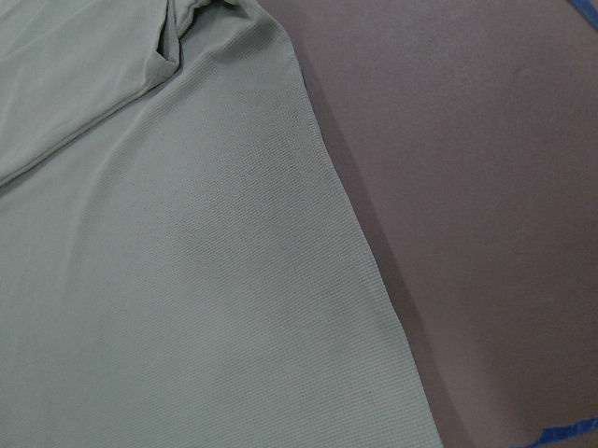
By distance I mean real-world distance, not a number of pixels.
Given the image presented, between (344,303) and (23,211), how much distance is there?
0.33m

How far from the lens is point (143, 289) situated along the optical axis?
331mm

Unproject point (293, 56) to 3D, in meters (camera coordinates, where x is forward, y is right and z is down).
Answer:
(0.310, -0.005, -0.120)

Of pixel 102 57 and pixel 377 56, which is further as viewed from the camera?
pixel 102 57

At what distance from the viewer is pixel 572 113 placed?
0.759 feet

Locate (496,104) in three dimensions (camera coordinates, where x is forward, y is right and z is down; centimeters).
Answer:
(24.9, 11.3, -6.8)

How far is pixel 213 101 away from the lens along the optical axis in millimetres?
334

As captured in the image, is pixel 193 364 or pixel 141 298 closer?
pixel 193 364

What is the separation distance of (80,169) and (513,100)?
0.35m

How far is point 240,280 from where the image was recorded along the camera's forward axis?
29.7 centimetres

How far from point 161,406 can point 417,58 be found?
293 millimetres

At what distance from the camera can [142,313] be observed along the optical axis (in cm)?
32.8

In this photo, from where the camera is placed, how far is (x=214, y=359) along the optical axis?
29.5cm

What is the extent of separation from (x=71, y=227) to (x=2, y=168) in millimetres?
117

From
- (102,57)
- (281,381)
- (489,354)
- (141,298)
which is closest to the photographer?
(489,354)

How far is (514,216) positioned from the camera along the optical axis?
0.769 feet

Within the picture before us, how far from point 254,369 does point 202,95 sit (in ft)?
0.69

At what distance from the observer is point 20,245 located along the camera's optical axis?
40.2 cm

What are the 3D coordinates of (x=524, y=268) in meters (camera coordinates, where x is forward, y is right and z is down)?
(0.228, 0.118, 0.024)

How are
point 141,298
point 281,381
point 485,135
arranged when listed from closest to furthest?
point 485,135
point 281,381
point 141,298

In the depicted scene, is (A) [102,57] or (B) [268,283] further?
(A) [102,57]

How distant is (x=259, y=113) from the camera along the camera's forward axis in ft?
1.03

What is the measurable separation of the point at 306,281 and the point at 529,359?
0.13 meters
